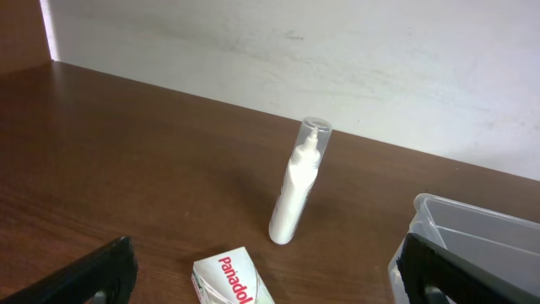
- Is the white spray bottle too wide to fit in the gripper, which opens to 11 millimeters?
a. Yes b. No
- a.
- Which direction, right or left, gets the white Panadol box at pixel (228,282) over to the white spray bottle?
a. right b. left
- a.
- Hey, in this wrist-cam shot, is the white Panadol box at pixel (228,282) down or up from the white spray bottle?
a. up b. down
- b.
